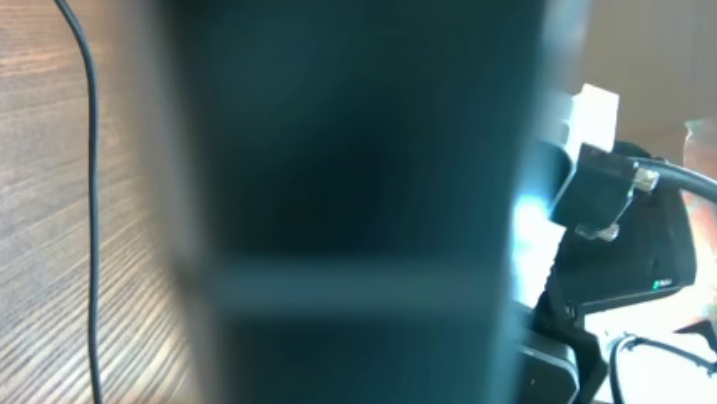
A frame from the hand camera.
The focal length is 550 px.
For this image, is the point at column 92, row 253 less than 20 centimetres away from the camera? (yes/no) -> no
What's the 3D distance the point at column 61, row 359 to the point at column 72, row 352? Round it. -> 1 centimetre
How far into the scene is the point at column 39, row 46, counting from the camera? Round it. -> 34 centimetres
